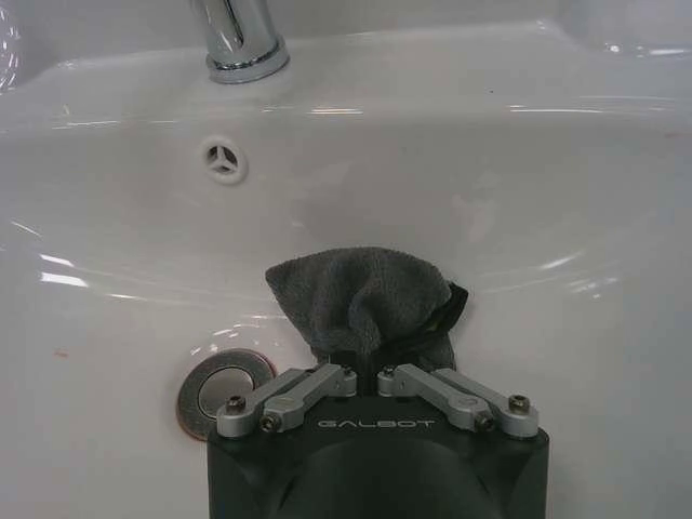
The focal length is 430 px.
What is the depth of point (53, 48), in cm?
31.9
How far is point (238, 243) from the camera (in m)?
0.27
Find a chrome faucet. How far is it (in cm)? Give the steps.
Pixel: (239, 38)
Edge pixels: (206, 44), (274, 27)
Apparent span = √((274 - 206)² + (44 - 27)²) = 70 px
True span ≈ 4.1 cm
Depth = focal length · true span / apparent span = 430 · 4.1 / 70 = 25.2 cm
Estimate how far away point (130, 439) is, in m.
0.24
